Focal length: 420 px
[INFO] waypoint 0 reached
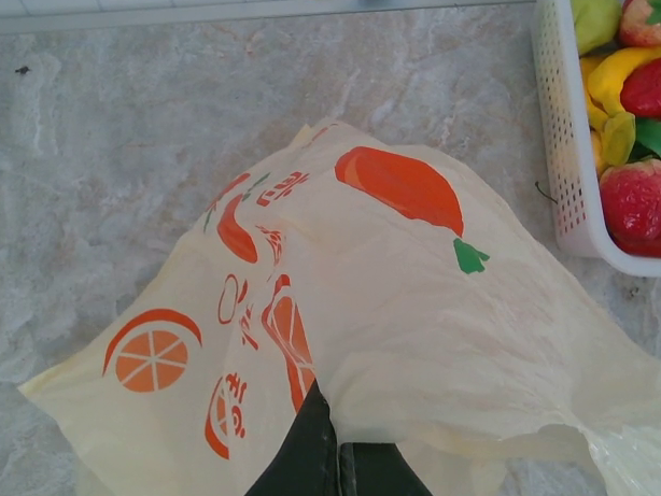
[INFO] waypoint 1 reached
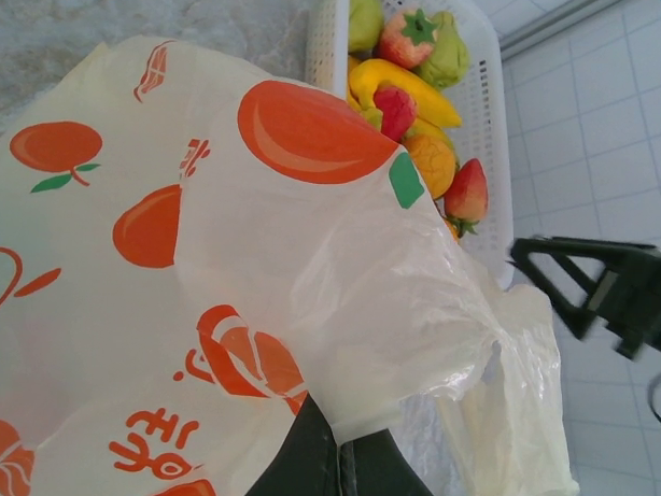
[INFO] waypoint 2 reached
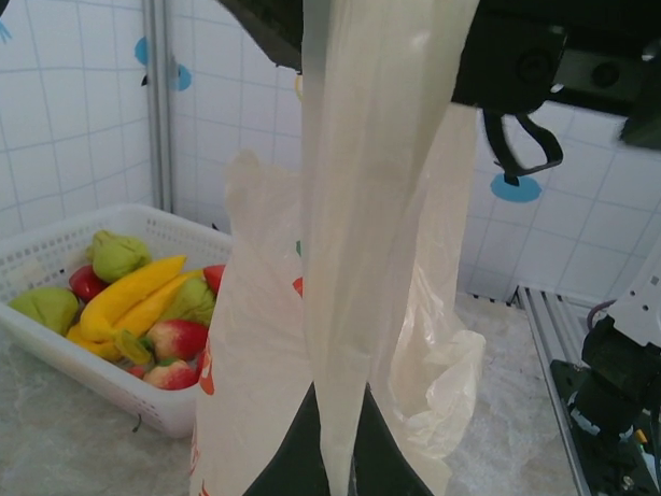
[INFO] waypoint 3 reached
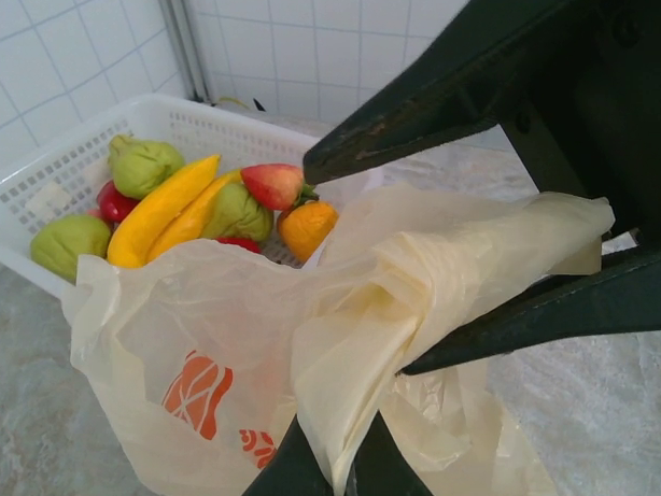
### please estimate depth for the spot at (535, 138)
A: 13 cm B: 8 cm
A: 13 cm

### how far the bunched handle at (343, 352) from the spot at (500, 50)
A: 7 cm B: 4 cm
A: 7 cm

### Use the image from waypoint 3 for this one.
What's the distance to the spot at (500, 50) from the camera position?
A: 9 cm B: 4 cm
A: 9 cm

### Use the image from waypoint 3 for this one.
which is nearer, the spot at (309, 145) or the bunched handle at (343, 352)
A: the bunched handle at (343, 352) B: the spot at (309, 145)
A: the bunched handle at (343, 352)

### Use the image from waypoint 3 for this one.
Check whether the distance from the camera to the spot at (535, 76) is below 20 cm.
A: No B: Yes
B: Yes

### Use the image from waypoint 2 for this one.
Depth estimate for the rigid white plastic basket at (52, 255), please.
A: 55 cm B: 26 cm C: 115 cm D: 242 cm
A: 55 cm

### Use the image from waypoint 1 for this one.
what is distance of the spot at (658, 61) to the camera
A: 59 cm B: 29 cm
A: 59 cm

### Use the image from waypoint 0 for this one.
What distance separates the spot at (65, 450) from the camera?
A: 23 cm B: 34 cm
B: 34 cm

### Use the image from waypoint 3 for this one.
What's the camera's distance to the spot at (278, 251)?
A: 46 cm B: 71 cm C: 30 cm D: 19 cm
A: 46 cm

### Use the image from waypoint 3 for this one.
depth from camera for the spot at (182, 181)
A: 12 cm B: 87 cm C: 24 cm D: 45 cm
D: 45 cm

